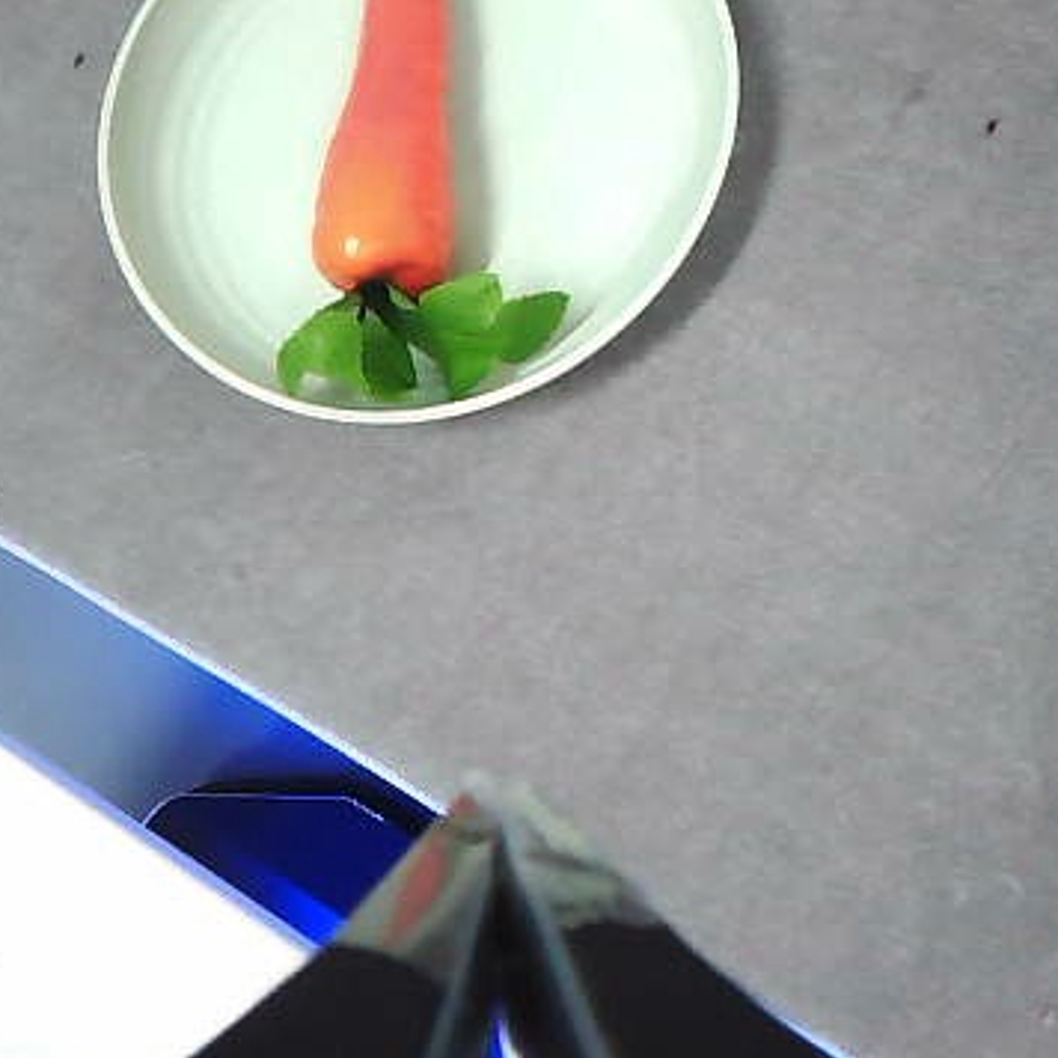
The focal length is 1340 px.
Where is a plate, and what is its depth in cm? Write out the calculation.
Position in the image: (592, 34)
Endpoints: (99, 138), (732, 138)
Span in pixels = 732 - 99 = 633 px
True span: about 19.9 cm
Depth = focal length * true span / span in pixels = 1340 * 19.9 / 633 = 42.1 cm
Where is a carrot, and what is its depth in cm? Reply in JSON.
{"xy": [381, 218], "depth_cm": 38.3}
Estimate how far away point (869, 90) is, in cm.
40.5
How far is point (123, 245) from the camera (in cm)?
41.5
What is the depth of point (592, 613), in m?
0.38
